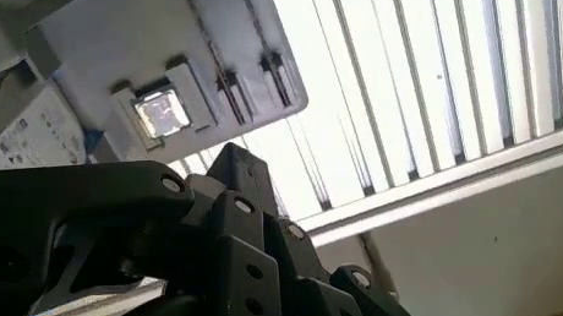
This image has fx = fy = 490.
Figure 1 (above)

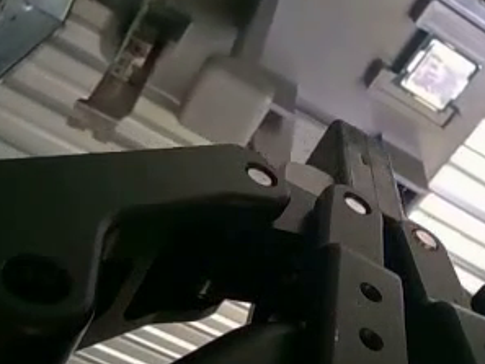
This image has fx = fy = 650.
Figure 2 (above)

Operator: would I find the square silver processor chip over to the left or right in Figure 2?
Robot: Right
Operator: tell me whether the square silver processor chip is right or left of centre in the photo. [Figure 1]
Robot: Left
